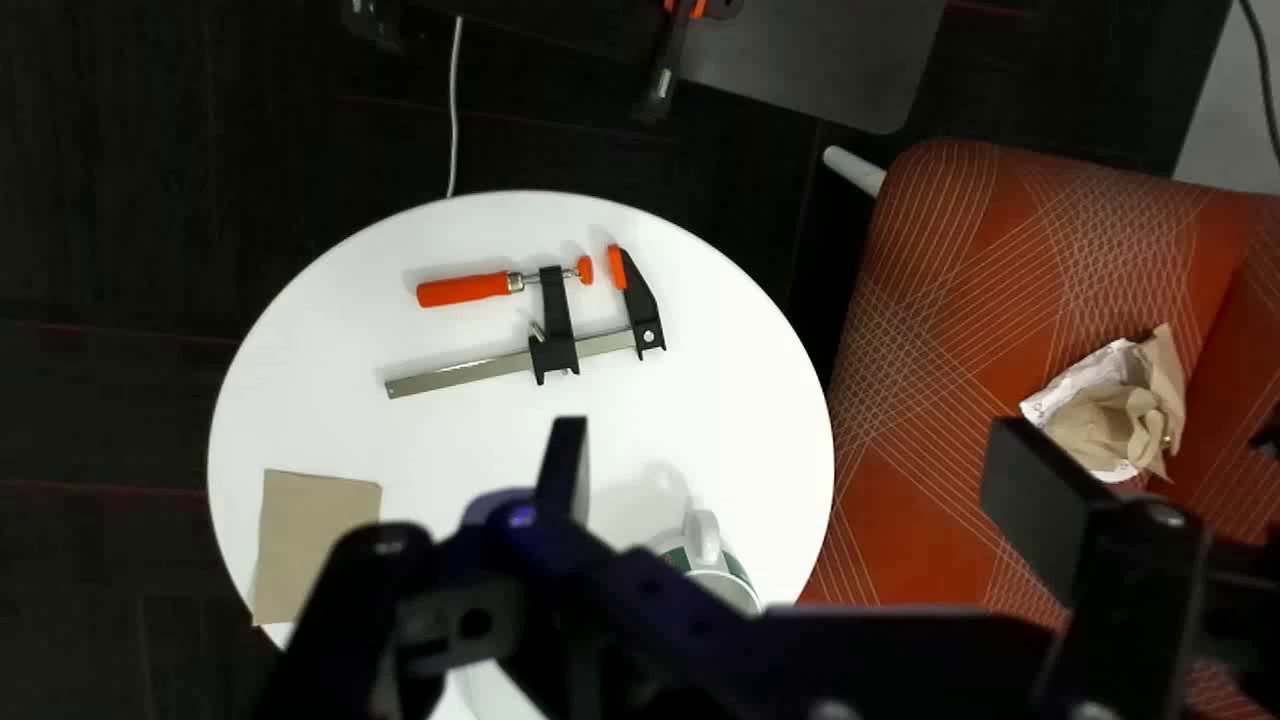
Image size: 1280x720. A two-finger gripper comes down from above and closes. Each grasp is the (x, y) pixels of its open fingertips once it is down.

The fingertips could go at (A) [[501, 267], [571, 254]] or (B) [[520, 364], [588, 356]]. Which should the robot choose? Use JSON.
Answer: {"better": "B", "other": "misses"}

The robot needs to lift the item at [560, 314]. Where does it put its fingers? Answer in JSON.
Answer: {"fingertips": [[516, 337], [584, 324]]}

